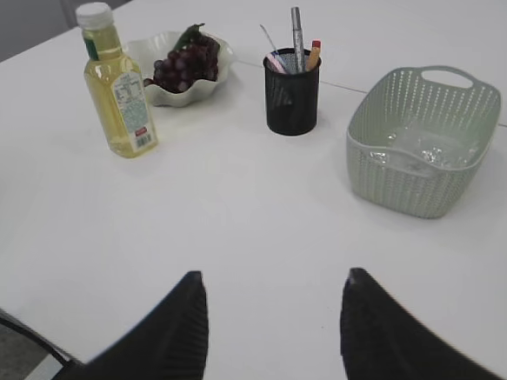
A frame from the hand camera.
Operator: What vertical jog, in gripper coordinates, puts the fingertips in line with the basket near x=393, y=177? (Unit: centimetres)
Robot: Go 10.9 cm down.
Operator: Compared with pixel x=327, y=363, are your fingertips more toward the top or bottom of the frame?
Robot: The fingertips are closer to the top edge than pixel x=327, y=363.
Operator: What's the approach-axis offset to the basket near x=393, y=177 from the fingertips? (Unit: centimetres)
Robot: The basket near x=393, y=177: 33.6 cm.
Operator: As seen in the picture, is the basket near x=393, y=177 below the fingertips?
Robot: No.
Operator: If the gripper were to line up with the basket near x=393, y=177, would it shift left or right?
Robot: Right, that's it.
